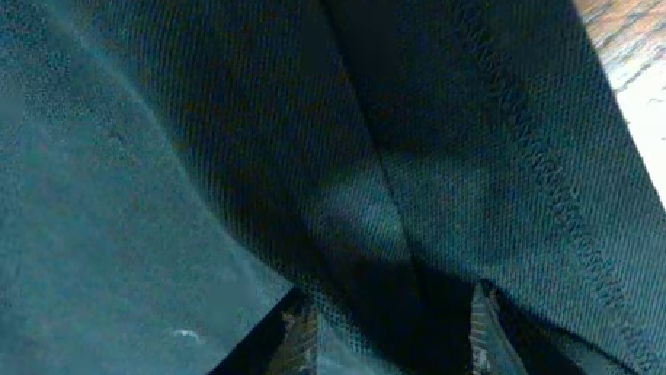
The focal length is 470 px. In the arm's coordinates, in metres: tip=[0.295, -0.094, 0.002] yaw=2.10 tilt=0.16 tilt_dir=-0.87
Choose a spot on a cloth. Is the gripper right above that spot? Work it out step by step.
Cloth: at (150, 106)
Going straight down, the gripper lands at: (401, 270)
Gap right in the picture ≈ -0.054 m
Gap up in the picture ≈ 0.038 m
Picture right, in the arm's axes = (cos(yaw), sin(yaw)) = (cos(2.10), sin(2.10)) = (-0.505, 0.863)
Picture up, in the arm's axes = (-sin(yaw), cos(yaw)) = (-0.863, -0.505)
Move = gap right * picture right + gap up * picture up = -0.054 * (-0.505, 0.863) + 0.038 * (-0.863, -0.505) = (-0.006, -0.066) m
Goal = tip + move = (0.295, -0.094) + (-0.006, -0.066) = (0.289, -0.160) m
Length of the move = sqrt((-0.006)^2 + (-0.066)^2) = 0.066 m
Lined up (within 0.02 m)? 0.066 >= 0.02, so no
